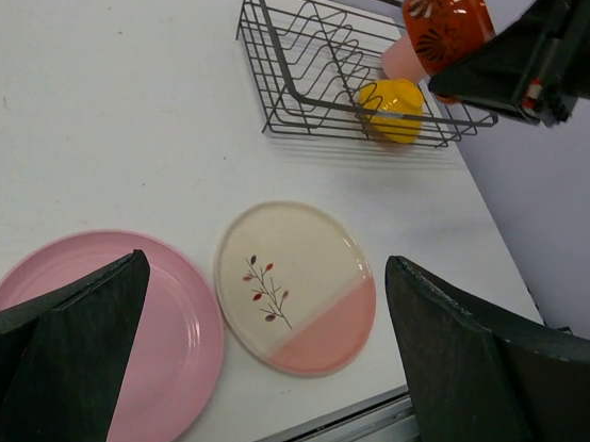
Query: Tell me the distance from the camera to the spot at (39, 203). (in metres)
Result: 0.392 meters
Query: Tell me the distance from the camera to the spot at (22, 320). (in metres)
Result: 0.085 meters
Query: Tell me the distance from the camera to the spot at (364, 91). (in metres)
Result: 0.675 meters
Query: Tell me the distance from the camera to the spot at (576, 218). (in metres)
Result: 0.684 meters
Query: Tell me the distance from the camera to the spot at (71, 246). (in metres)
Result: 0.374 meters
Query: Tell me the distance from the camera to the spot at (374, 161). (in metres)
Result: 0.664 meters
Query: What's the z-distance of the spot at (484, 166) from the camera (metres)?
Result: 0.811 meters
